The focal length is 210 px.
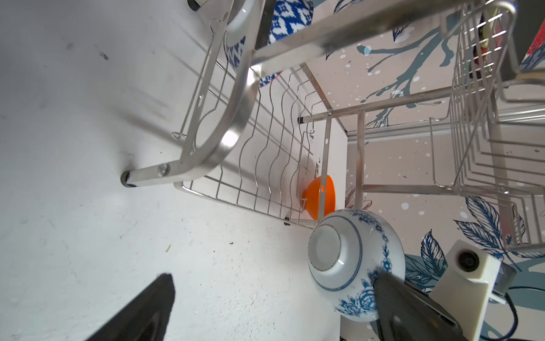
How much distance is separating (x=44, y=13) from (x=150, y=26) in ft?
0.28

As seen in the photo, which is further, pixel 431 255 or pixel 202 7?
pixel 431 255

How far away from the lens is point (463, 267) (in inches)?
8.60

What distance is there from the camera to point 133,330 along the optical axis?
7.1 centimetres

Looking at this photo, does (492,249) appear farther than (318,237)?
Yes

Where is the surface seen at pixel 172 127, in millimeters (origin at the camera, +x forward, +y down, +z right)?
(243, -47, -118)

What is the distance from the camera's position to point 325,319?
60.5 cm

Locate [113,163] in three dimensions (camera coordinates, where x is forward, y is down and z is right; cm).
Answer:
(19.6, -0.6, -15.0)

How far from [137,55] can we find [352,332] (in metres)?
0.94

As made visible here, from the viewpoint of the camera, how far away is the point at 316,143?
0.59 m

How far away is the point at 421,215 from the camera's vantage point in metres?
0.71

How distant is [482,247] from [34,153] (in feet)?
3.09

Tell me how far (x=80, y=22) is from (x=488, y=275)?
0.44m

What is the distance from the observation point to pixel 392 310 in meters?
0.08

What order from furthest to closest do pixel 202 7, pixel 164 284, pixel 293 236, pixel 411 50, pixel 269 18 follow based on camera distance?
pixel 411 50, pixel 293 236, pixel 202 7, pixel 269 18, pixel 164 284

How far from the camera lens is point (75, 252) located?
17.4 cm

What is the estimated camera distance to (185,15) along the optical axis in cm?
25.8

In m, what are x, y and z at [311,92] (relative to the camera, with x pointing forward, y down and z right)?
(0.578, -0.206, 0.112)

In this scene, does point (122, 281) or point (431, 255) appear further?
point (431, 255)

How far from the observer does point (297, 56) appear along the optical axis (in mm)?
114

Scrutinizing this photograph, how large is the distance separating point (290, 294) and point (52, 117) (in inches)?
18.21

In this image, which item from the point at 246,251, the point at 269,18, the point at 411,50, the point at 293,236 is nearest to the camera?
the point at 269,18
